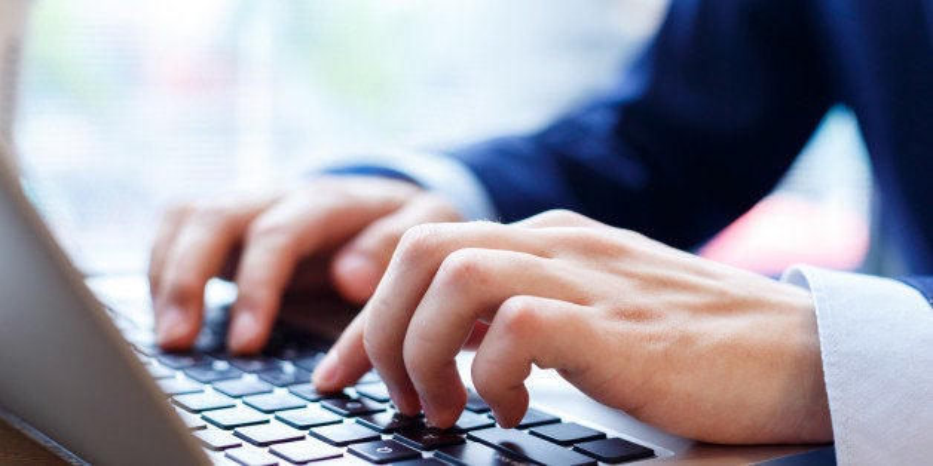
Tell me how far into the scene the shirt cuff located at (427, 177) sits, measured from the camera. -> About 751 mm
